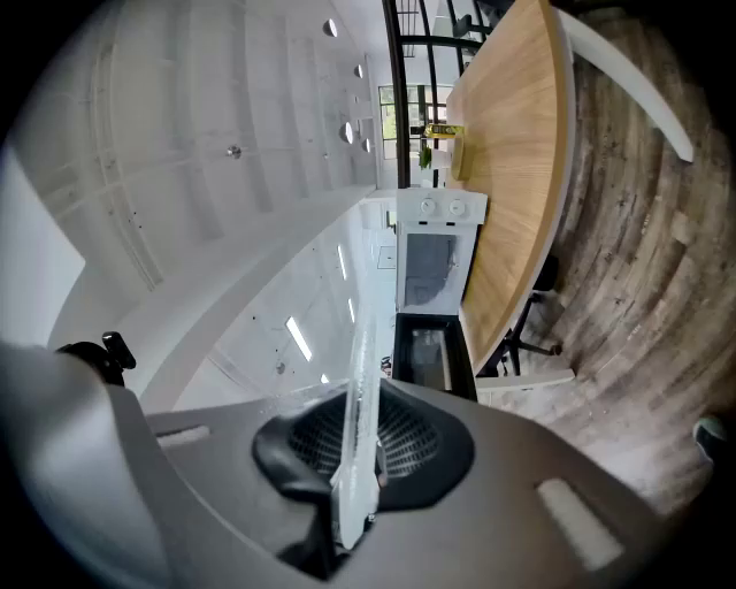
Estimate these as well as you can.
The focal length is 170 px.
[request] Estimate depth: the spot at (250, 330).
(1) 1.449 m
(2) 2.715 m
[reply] (2) 2.715 m
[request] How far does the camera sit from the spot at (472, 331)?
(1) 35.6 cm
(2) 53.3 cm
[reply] (2) 53.3 cm
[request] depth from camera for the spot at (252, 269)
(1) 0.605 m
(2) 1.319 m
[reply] (2) 1.319 m
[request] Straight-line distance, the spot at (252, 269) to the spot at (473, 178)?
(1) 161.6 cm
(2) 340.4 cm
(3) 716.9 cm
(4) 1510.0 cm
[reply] (1) 161.6 cm
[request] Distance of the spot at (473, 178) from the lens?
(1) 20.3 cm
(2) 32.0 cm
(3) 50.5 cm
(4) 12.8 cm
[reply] (3) 50.5 cm
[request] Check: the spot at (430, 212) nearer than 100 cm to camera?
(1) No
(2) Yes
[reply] (2) Yes
